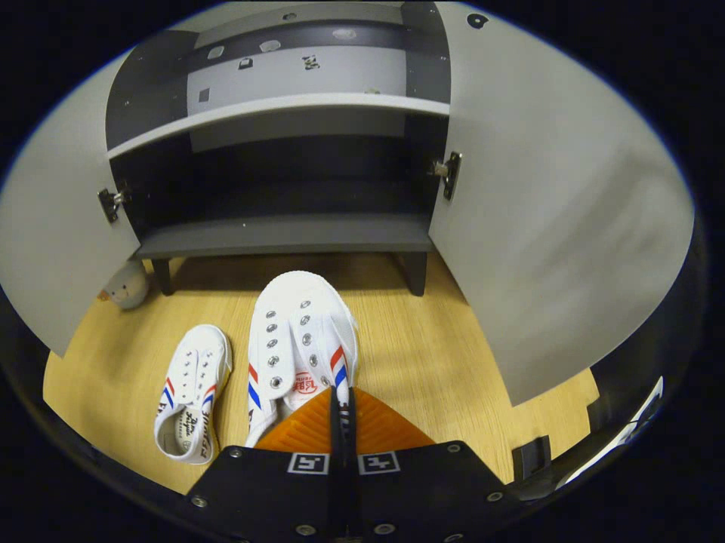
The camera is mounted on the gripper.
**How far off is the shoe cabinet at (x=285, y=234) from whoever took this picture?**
~11.6 in

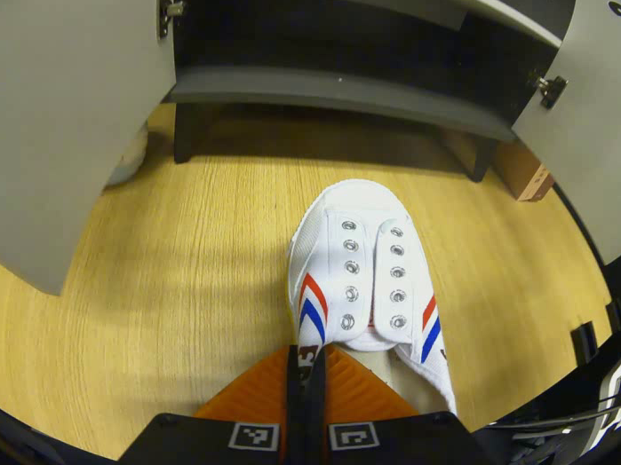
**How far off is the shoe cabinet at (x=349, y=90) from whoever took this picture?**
~10.9 in

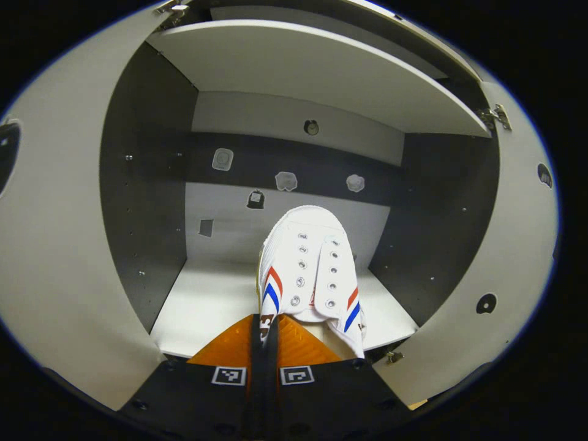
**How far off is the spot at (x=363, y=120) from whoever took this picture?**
~12.2 in

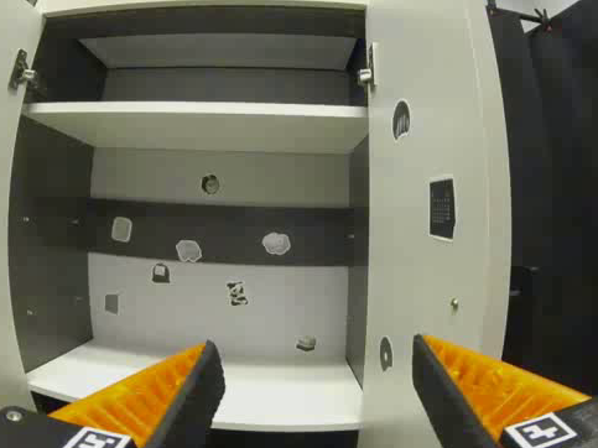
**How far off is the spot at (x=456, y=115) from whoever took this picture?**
~9.1 in

